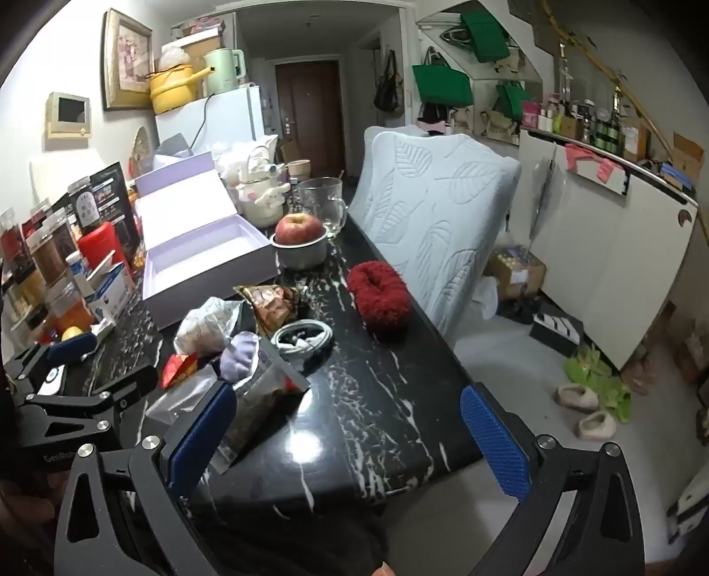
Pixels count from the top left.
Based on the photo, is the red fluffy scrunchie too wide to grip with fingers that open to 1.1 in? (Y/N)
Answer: Y.
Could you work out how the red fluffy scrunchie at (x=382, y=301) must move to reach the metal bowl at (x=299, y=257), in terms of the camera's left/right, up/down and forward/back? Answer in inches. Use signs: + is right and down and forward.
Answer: (-4.4, -2.6, 4.2)
